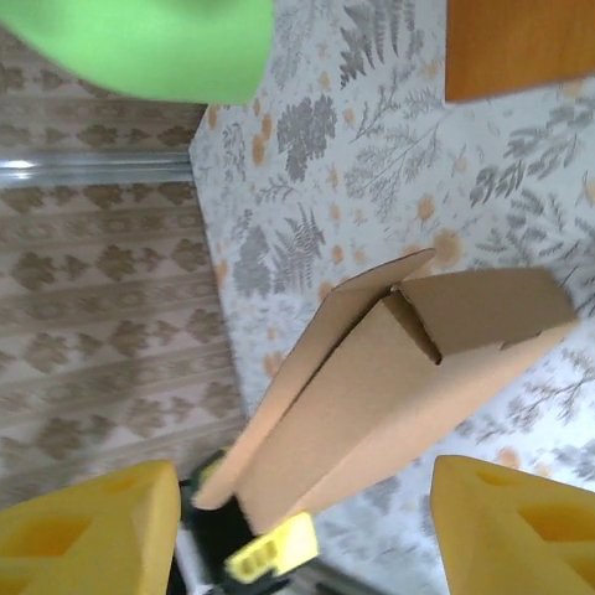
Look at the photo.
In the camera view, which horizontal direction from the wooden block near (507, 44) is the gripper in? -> Left.
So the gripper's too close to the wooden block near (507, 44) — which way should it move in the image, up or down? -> Down.
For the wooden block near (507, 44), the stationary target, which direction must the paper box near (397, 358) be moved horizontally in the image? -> Right.
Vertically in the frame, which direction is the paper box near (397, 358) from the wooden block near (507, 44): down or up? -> Down.
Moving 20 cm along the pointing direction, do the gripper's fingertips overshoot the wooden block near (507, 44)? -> No.
